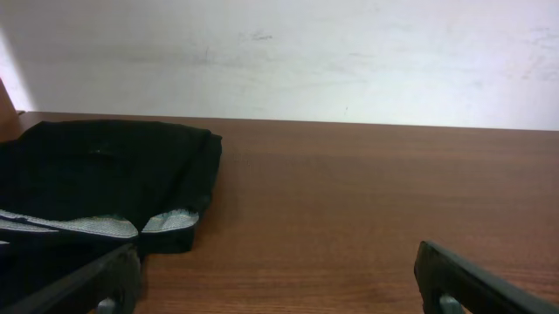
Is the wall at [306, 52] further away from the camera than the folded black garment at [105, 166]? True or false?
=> True.
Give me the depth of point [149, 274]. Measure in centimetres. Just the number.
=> 27.8
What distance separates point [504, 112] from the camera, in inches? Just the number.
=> 24.4
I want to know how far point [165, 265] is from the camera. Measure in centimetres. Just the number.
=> 28.8
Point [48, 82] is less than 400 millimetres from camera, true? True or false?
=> False.
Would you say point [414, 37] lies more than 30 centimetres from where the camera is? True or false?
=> True.
